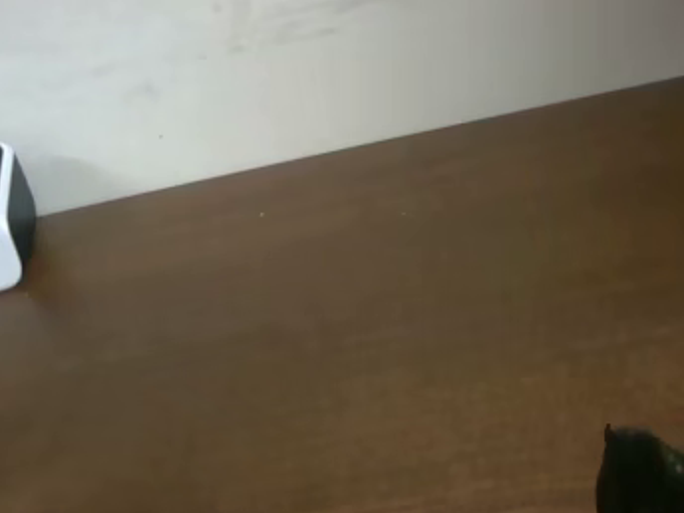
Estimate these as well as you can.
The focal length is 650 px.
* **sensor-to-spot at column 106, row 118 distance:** 22.9 inches.
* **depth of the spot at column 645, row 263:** 16.3 inches.
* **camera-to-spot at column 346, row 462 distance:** 12.3 inches.
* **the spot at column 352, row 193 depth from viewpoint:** 21.7 inches.
